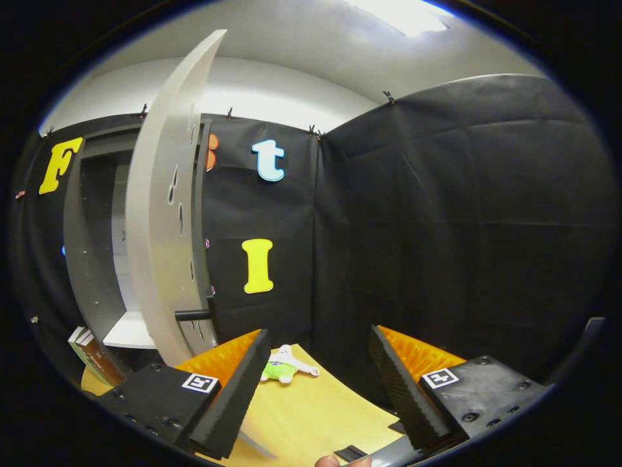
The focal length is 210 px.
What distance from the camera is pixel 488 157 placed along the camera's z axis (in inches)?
19.18

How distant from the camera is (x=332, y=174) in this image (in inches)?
51.72

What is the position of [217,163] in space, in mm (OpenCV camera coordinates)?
(-521, -447, 1045)

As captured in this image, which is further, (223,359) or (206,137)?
(206,137)

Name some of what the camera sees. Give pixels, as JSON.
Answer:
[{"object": "table", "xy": [314, 415]}, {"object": "cabinet", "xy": [94, 259]}, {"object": "door", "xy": [162, 214]}, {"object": "toy", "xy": [283, 368]}]

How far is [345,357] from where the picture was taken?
1.170 meters

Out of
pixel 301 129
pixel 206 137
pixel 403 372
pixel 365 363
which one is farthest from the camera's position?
pixel 301 129

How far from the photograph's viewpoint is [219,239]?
107.2cm

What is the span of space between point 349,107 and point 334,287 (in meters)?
1.715

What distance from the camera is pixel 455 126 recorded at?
566 millimetres

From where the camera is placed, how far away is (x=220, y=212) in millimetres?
1074

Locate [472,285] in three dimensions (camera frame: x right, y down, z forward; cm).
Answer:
(56.3, 20.0, 56.3)

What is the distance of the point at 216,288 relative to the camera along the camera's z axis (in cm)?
105.5

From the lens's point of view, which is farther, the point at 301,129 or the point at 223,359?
the point at 301,129

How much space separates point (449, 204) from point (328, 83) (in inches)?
65.13

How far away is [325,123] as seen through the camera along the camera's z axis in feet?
4.785

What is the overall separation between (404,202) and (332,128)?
106.6 cm

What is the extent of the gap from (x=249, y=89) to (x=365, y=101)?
43.49 inches
